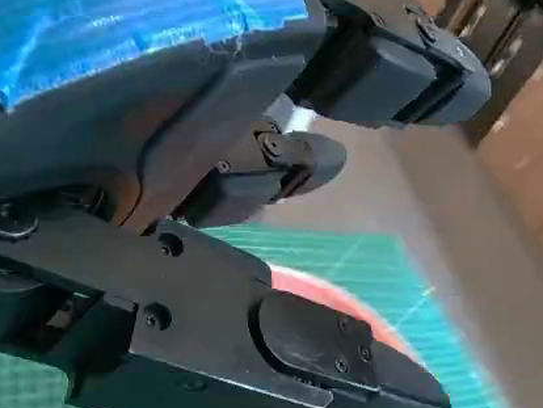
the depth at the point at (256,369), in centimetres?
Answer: 7.5 centimetres from the camera.
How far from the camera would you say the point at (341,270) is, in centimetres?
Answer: That's 51.5 centimetres.
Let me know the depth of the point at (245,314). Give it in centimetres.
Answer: It's roughly 7.9 centimetres from the lens.
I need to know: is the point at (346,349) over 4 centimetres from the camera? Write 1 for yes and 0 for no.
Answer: 1
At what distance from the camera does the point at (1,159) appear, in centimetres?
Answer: Looks like 5.6 centimetres.
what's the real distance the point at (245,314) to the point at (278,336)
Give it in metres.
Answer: The distance is about 0.006 metres.
